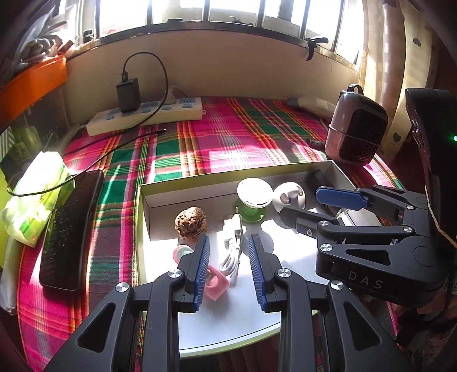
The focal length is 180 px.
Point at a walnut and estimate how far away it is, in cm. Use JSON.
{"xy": [191, 221], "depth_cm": 14.0}
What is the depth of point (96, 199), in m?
0.172
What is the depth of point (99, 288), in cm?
11.2
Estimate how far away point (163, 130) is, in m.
0.283
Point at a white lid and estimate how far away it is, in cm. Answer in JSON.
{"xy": [254, 191], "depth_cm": 16.2}
